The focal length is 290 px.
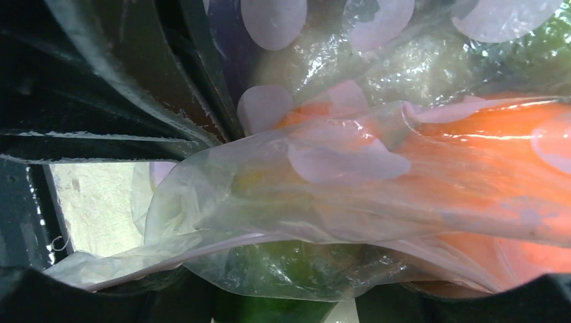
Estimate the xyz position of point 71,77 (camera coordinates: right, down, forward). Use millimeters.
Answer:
(-54, -22, 71)

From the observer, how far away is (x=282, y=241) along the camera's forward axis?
0.098 metres

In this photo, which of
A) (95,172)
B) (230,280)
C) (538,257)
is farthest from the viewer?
(95,172)

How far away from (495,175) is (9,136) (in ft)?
0.537

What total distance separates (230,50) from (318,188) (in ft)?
0.241

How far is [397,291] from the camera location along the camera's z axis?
0.076 m

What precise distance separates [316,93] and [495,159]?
0.076 meters

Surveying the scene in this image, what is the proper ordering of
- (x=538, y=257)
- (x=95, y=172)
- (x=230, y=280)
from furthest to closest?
(x=95, y=172)
(x=538, y=257)
(x=230, y=280)

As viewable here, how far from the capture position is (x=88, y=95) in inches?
3.06

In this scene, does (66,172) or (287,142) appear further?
(66,172)

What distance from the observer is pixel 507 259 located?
118 mm

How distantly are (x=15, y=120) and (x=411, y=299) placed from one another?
104 mm

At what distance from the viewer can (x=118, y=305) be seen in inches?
2.14

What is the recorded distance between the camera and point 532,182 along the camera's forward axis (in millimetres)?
110

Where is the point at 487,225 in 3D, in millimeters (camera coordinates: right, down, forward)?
(73, 22, 107)

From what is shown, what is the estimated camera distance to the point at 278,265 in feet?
0.318

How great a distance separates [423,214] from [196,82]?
0.089 meters

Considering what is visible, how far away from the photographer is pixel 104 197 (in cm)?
19.0

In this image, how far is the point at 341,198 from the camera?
0.335ft

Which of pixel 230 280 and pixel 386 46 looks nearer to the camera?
pixel 230 280

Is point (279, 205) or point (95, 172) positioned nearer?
point (279, 205)

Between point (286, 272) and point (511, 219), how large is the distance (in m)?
0.085

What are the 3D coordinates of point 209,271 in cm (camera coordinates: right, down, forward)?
(-2.6, 3.4, 9.2)
